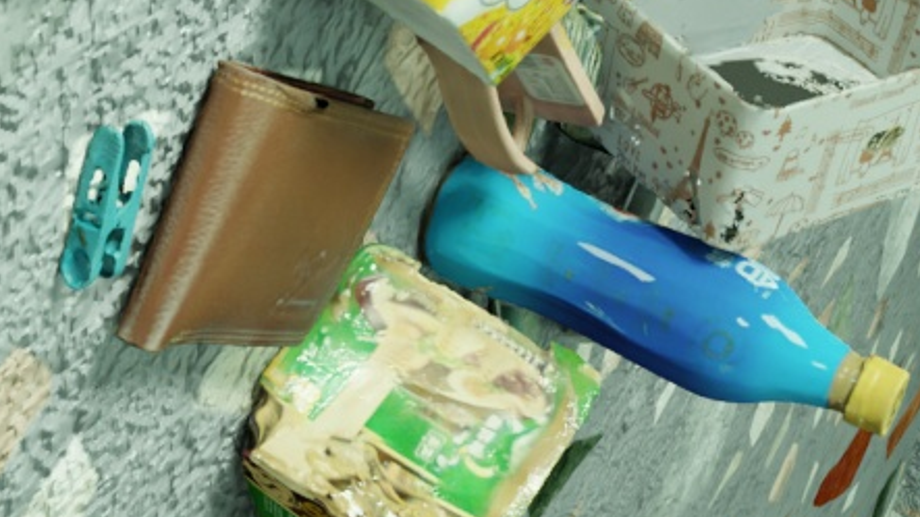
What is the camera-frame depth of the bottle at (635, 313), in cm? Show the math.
Edge pixels: (433, 197), (900, 408)
Real span parallel to the image plane ~ 22.5 cm
Span in pixels = sqrt((900 - 433)**2 + (408 - 197)**2) = 512 px
Focal length ~ 1910 px
Depth = focal length * real span / span in pixels = 1910 * 22.5 / 512 = 83.9 cm
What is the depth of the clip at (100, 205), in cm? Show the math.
Edge pixels: (125, 123), (88, 286)
Real span parallel to the image plane ~ 5.2 cm
Span in pixels = sqrt((125 - 88)**2 + (286 - 123)**2) = 167 px
Depth = focal length * real span / span in pixels = 1910 * 5.2 / 167 = 59.5 cm
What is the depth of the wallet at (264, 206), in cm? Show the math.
Edge pixels: (266, 70), (159, 351)
Real span parallel to the image plane ~ 10.7 cm
Span in pixels = sqrt((266 - 159)**2 + (351 - 70)**2) = 301 px
Depth = focal length * real span / span in pixels = 1910 * 10.7 / 301 = 67.9 cm
